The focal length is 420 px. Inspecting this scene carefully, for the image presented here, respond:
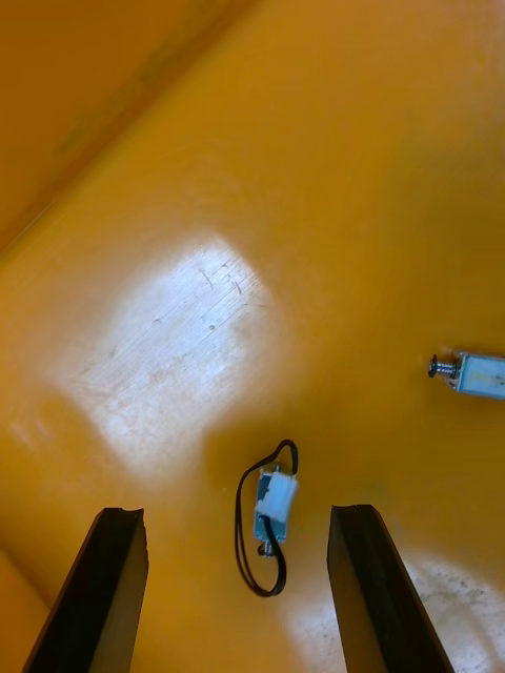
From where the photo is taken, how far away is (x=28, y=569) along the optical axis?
0.156m

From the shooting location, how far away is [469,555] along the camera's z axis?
12.9 cm

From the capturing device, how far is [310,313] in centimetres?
13.0

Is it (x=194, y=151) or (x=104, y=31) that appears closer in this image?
(x=104, y=31)

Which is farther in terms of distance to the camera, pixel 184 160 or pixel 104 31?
pixel 184 160

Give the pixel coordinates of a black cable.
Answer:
(239, 532)

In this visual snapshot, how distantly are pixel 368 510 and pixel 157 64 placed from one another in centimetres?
13.7

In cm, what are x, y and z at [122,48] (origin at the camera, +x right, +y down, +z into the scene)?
(-3.3, -7.7, 11.3)

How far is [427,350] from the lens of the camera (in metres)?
0.125

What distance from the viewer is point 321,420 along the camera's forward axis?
5.21 inches

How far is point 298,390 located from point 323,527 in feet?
0.153

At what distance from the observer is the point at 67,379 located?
146 millimetres

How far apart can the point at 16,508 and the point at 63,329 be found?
0.237ft

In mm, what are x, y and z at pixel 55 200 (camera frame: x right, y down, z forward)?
(-63, -43, 139)

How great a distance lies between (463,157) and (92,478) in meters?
0.160

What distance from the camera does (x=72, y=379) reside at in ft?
0.477

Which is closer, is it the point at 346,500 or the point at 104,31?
the point at 104,31

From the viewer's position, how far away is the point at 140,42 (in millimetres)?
115
